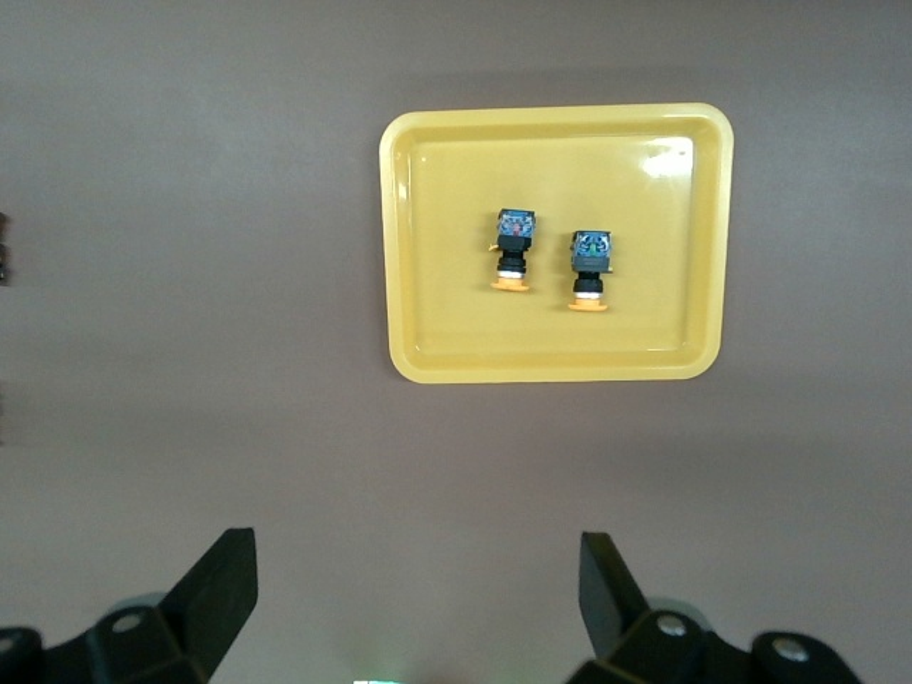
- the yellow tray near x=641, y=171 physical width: 33 cm.
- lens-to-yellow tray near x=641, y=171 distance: 55 cm.
